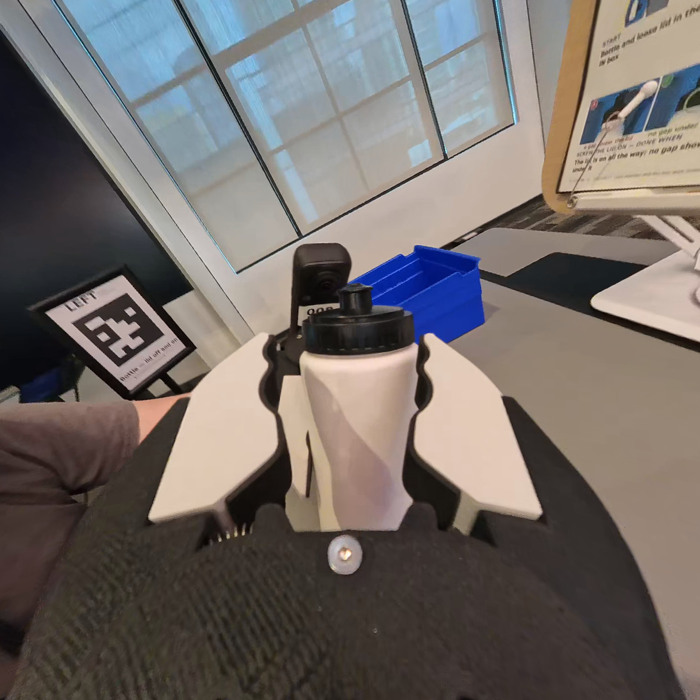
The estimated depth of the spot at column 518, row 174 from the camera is 2871 millimeters.
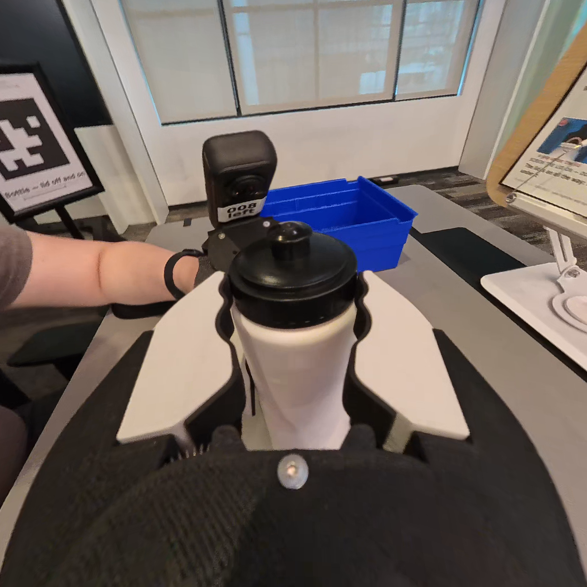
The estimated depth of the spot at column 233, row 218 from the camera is 223 millimeters.
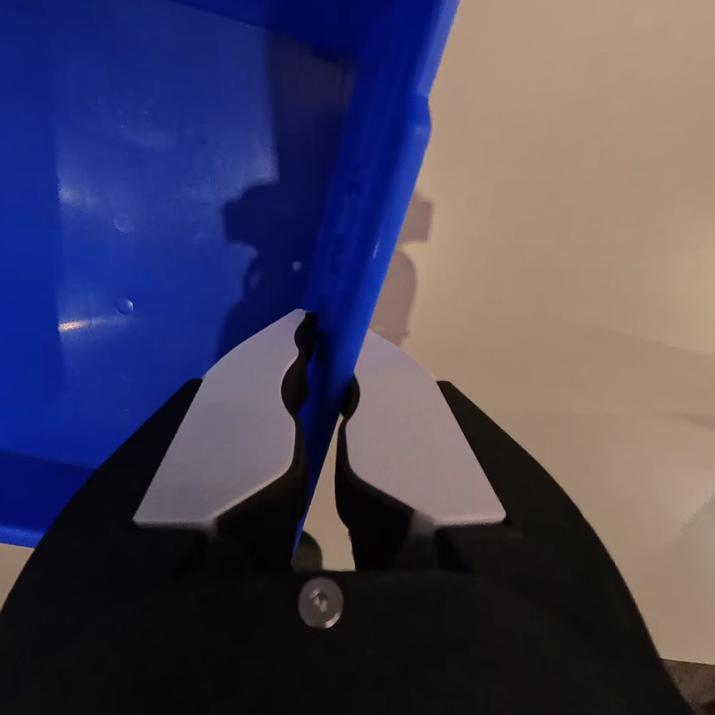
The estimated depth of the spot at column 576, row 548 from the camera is 65 millimeters.
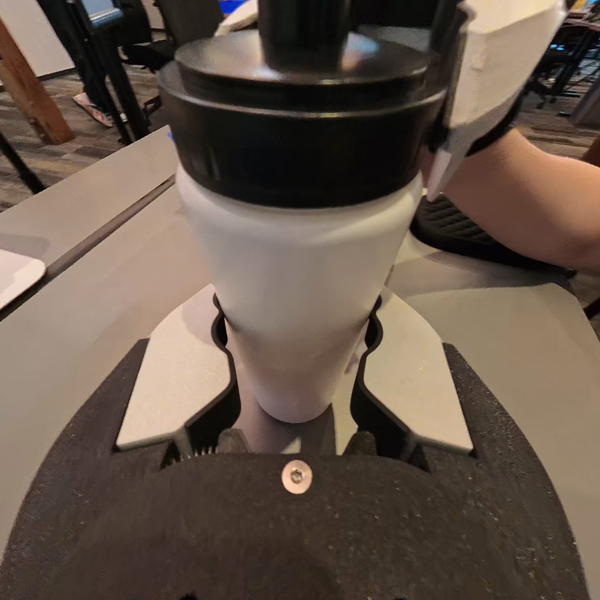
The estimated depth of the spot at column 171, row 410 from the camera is 65 millimeters.
